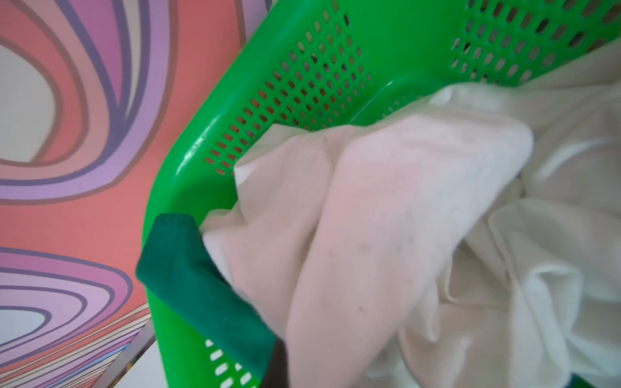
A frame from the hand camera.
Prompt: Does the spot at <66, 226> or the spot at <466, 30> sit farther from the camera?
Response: spot at <66, 226>

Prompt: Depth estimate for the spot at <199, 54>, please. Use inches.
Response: 5.2

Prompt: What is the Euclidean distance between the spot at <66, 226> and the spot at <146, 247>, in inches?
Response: 3.1

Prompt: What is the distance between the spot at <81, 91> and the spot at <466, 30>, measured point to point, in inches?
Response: 8.6

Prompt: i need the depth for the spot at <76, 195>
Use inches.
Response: 5.8

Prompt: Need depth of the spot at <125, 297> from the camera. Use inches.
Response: 9.8

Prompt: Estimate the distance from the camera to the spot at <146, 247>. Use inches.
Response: 5.2

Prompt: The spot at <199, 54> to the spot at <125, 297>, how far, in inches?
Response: 10.3

